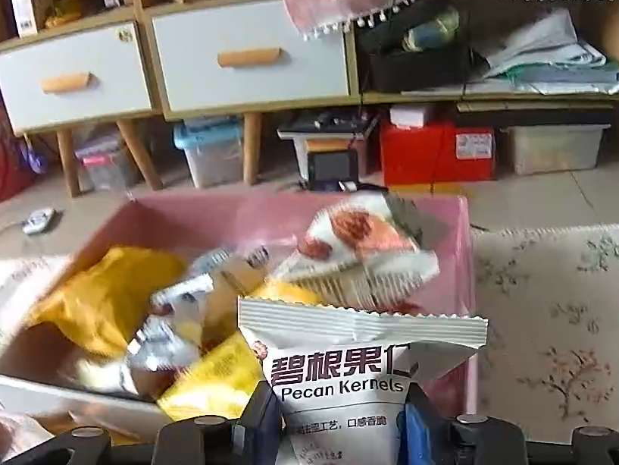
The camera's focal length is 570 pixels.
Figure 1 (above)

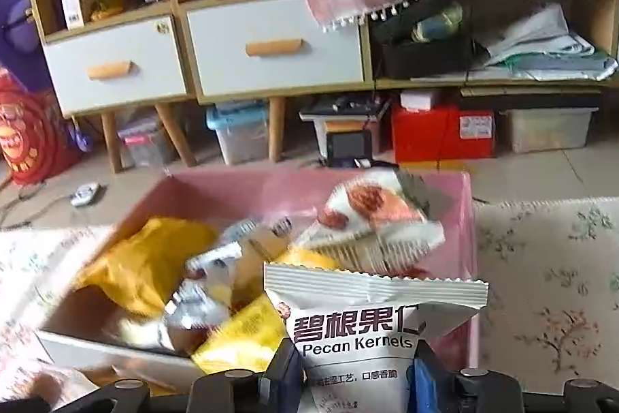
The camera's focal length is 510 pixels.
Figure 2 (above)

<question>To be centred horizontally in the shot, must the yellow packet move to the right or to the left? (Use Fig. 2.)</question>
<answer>Right.</answer>
